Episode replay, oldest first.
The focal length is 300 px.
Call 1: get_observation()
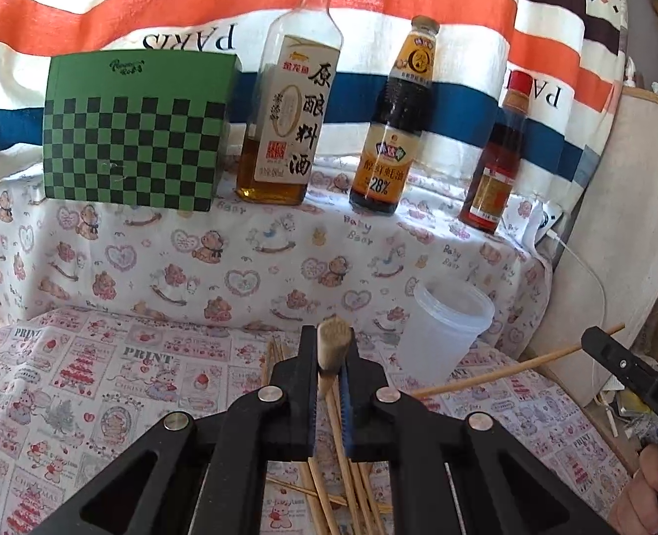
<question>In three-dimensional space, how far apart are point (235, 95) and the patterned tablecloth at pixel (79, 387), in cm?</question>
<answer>33.0 cm</answer>
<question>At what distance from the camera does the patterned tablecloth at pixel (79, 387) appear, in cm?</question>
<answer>18.7 cm</answer>
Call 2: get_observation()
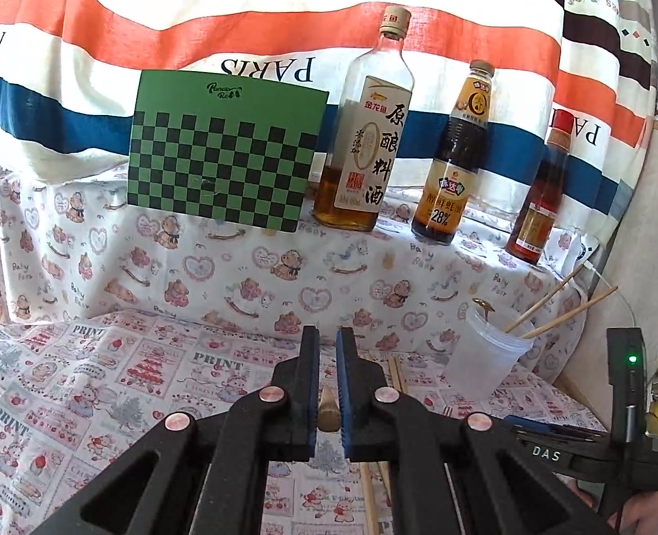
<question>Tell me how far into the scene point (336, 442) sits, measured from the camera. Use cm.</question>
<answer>23.9 cm</answer>
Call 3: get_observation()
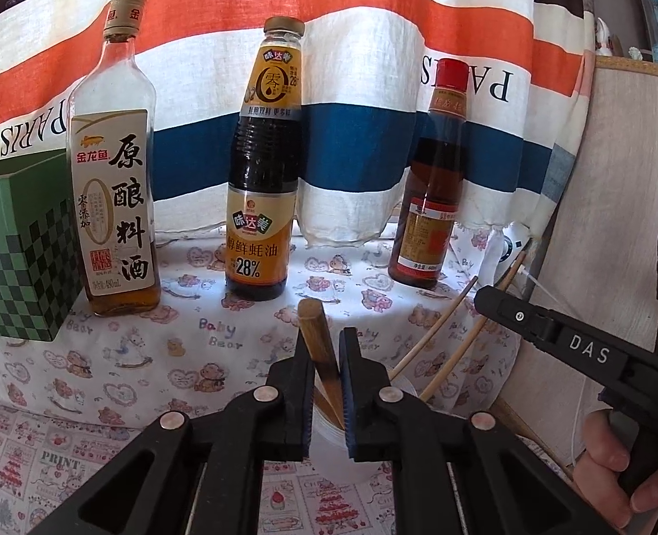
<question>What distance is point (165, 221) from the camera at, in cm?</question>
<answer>25.7 cm</answer>
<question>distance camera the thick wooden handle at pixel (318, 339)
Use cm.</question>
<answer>9.8 cm</answer>
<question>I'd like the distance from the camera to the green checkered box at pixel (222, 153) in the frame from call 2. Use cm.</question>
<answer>23.4 cm</answer>
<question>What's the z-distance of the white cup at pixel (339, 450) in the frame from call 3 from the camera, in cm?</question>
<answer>20.9 cm</answer>
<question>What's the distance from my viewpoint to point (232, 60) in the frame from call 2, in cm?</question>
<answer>29.8 cm</answer>
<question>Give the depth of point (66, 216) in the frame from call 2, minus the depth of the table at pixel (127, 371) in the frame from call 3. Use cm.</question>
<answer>3.9 cm</answer>
